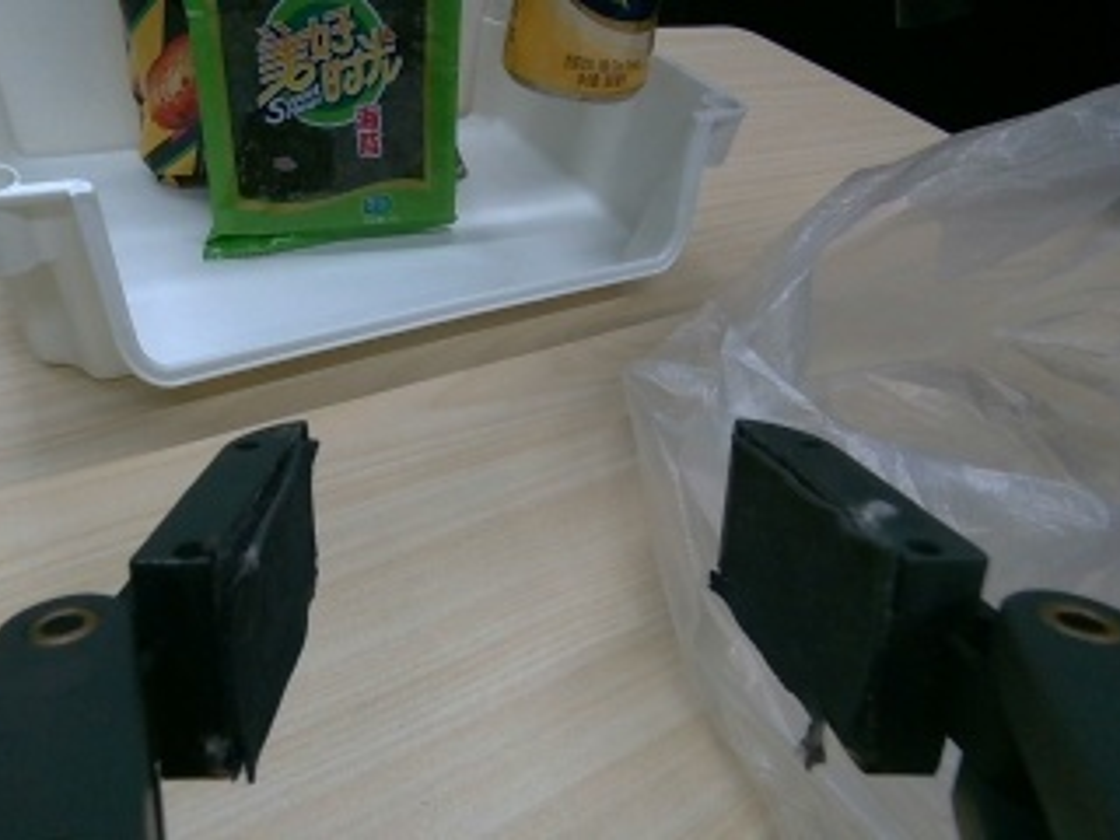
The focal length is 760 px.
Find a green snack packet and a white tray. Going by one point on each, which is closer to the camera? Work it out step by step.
Green snack packet: pixel (323, 71), depth: about 29.4 cm
White tray: pixel (579, 194), depth: about 39.9 cm
Comparison: 29.4 < 39.9
Closer: green snack packet
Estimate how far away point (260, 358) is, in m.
0.25
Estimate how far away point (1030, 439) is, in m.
0.30
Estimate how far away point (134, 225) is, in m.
0.33
